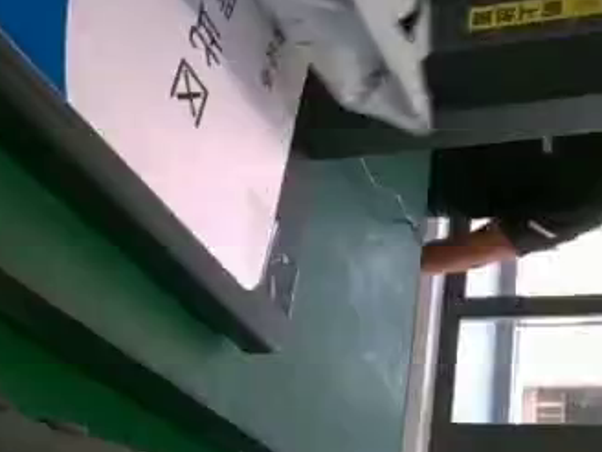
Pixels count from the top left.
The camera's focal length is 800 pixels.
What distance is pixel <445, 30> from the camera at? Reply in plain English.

58.3 cm, roughly.

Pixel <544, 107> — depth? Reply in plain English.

Pixel <544, 107> sits about 51.8 cm away.

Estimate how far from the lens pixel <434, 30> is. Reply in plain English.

Around 58.8 cm.

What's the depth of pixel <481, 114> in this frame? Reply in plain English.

53.8 cm.

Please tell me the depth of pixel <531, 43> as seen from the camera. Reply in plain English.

Close to 54.3 cm.

